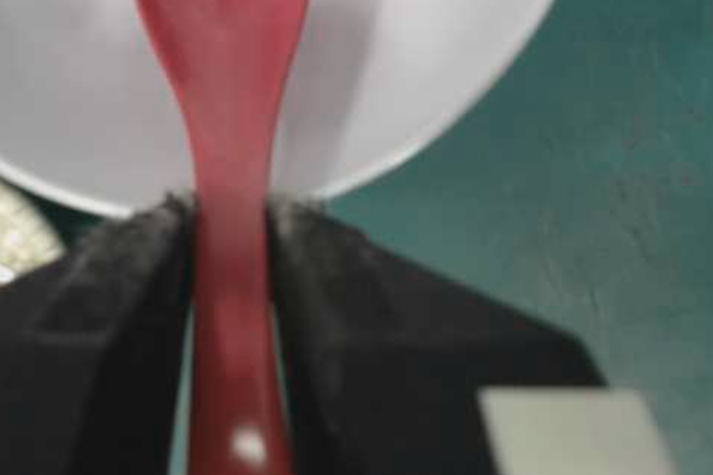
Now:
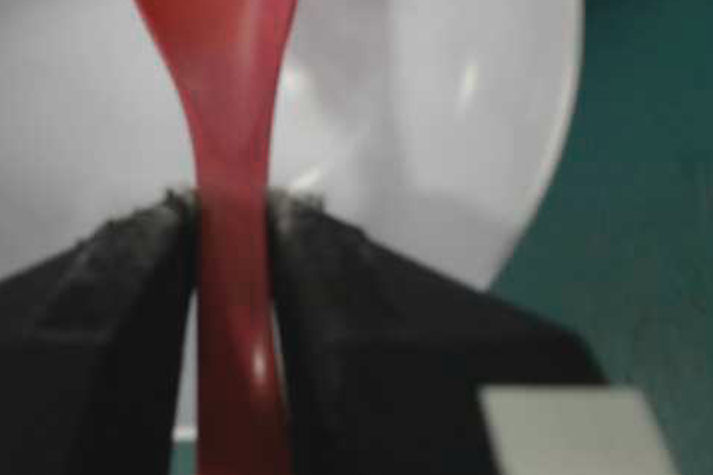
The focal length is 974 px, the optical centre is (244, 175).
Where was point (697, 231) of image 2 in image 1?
[687, 38]
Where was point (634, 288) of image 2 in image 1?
[622, 91]
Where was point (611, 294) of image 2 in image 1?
[601, 96]
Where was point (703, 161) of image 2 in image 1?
out of view
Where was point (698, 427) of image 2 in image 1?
[670, 224]
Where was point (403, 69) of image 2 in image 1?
out of view
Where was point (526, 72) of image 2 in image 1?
out of view
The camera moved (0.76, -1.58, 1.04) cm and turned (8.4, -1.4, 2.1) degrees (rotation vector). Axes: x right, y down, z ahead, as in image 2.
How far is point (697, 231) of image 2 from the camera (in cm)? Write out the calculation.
In image 1: (687, 38)
Lens distortion: small
Corrected for the turn = (687, 38) rotated by (-8.4, 1.4, -2.1) degrees = (708, 164)
Parallax in y = 164 - 231 = -67 px
Pixels from centre = 164 - 175 = -11 px
Depth = (focal length · move down - pixels from centre · move ahead) / parallax = (974 · (-1.58) - (-11) · 1.04) / (-67) = (-1538.92 - (-11.44)) / (-67) = -1527.48 / (-67) = 22.8 cm
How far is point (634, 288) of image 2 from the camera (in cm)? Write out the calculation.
In image 1: (622, 91)
Lens distortion: small
Corrected for the turn = (622, 91) rotated by (-8.4, 1.4, -2.1) degrees = (648, 220)
Parallax in y = 220 - 288 = -68 px
Pixels from centre = 220 - 175 = 45 px
Depth = (focal length · move down - pixels from centre · move ahead) / parallax = (974 · (-1.58) - 45 · 1.04) / (-68) = (-1538.92 - 46.8) / (-68) = -1585.72 / (-68) = 23.3 cm
